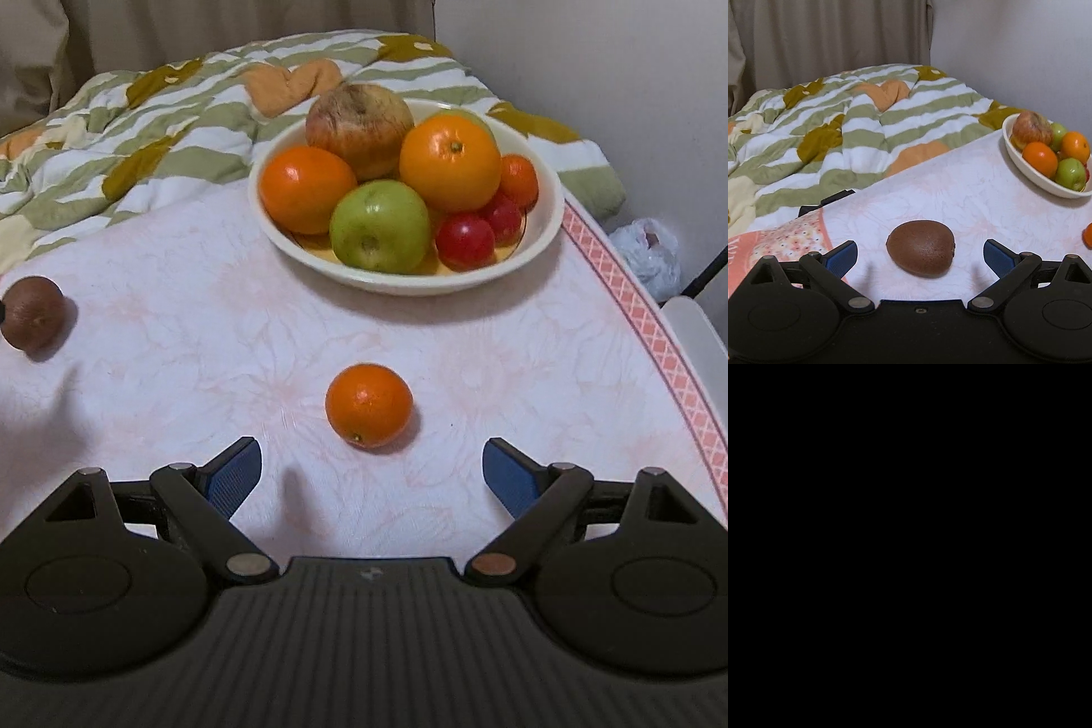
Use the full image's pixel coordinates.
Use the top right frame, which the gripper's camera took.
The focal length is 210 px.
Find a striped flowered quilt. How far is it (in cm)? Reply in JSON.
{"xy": [824, 126], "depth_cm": 61.8}
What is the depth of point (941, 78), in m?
0.904
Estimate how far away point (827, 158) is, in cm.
48.2
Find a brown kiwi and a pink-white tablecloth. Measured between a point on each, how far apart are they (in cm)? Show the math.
Brown kiwi: pixel (921, 252), depth ≈ 17.1 cm
Pink-white tablecloth: pixel (972, 196), depth ≈ 25.6 cm
Offset across the image ≈ 7.9 cm
Depth offset = 25.6 - 17.1 = 8.5 cm
Straight-line distance = sqrt(offset across the image^2 + depth offset^2) = sqrt(7.9^2 + 8.5^2) = 11.6 cm
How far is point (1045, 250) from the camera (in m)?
0.214
